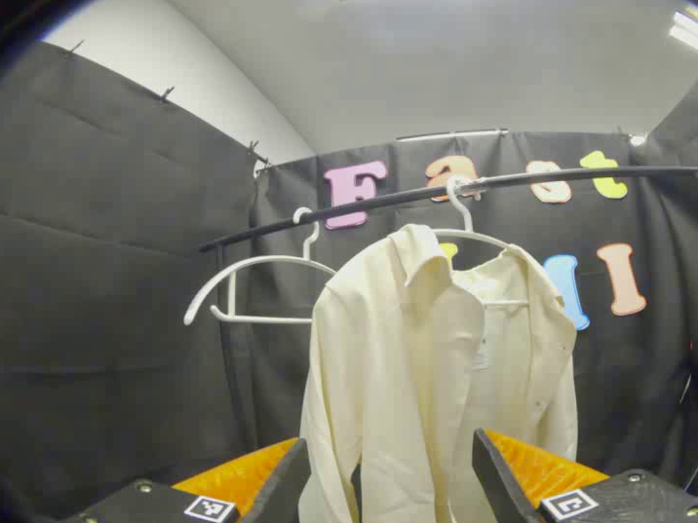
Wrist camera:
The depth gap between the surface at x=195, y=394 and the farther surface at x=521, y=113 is 1388 millimeters.
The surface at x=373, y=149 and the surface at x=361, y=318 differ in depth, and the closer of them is the surface at x=361, y=318.
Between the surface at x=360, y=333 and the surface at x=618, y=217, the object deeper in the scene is the surface at x=618, y=217.
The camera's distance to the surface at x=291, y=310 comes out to 1165 millimeters.
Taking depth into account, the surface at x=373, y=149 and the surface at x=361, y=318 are 1304 millimeters apart.
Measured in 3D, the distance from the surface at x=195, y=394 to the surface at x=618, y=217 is 1644 millimeters.
